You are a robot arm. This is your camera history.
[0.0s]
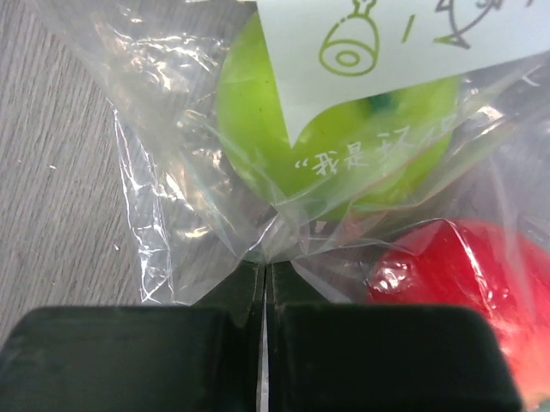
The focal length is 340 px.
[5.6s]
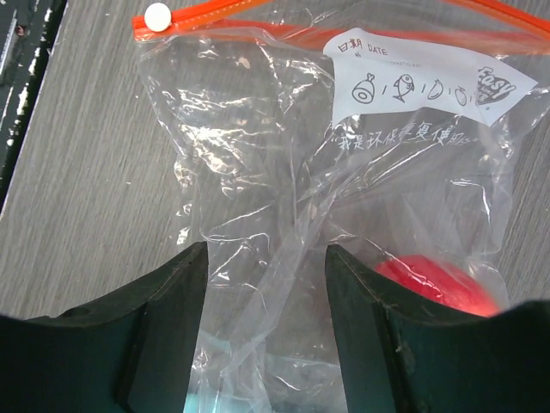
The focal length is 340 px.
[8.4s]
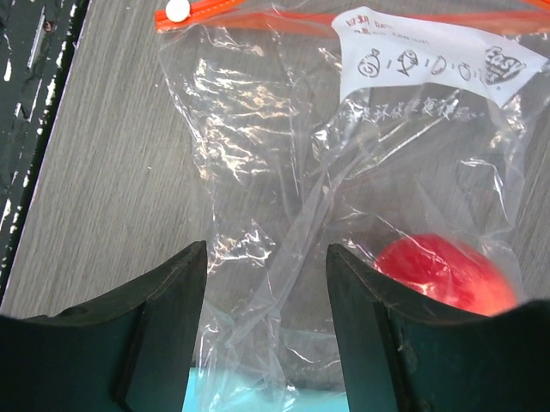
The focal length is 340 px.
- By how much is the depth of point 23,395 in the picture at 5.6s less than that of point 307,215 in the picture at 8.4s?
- 0.192 m.
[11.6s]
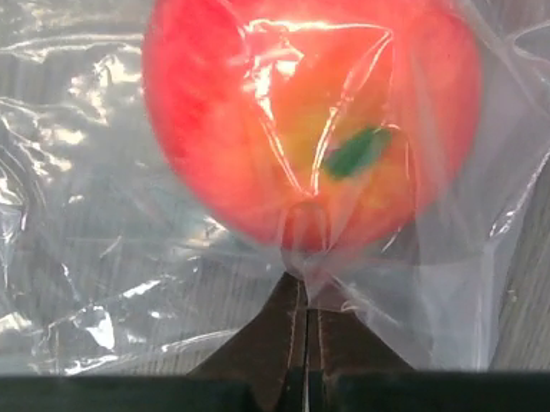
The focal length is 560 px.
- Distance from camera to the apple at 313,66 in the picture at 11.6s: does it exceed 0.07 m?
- Yep.
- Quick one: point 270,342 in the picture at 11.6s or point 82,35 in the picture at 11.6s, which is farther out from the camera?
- Point 82,35 in the picture at 11.6s.
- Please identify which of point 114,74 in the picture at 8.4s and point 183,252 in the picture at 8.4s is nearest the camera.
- Point 183,252 in the picture at 8.4s.
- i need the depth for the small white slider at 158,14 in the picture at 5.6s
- 0.200 m.
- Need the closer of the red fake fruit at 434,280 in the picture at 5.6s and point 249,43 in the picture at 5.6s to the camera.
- The red fake fruit at 434,280 in the picture at 5.6s.
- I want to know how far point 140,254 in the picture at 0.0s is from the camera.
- 0.158 m.
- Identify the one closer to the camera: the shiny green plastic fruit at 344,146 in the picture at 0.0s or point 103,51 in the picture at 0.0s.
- The shiny green plastic fruit at 344,146 in the picture at 0.0s.
